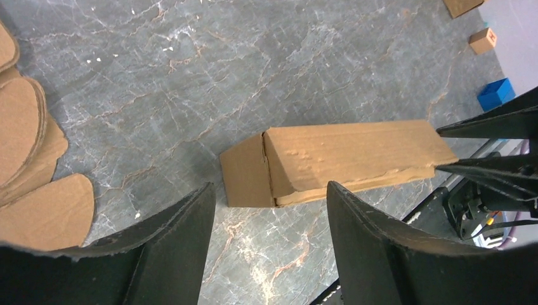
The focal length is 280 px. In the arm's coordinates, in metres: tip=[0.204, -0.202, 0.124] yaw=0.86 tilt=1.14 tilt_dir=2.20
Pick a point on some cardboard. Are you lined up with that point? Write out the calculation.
Cardboard: at (281, 165)
Going straight down, the gripper lands at: (213, 197)
Offset right in the image ≈ 0.012 m
Offset up in the image ≈ 0.014 m
Image right, in the arm's axes = (cos(yaw), sin(yaw)) = (cos(0.86), sin(0.86)) = (0.652, 0.758)
Image up, in the arm's axes = (-sin(yaw), cos(yaw)) = (-0.758, 0.652)
Move = offset right * image right + offset up * image up = 0.012 * (0.652, 0.758) + 0.014 * (-0.758, 0.652) = (-0.003, 0.018) m
Target = tip + move = (0.204, -0.202) + (-0.003, 0.018) = (0.201, -0.184) m
Length of the move = sqrt((-0.003)^2 + 0.018^2) = 0.018 m
Lined up (within 0.02 m)? 0.018 < 0.02, so yes
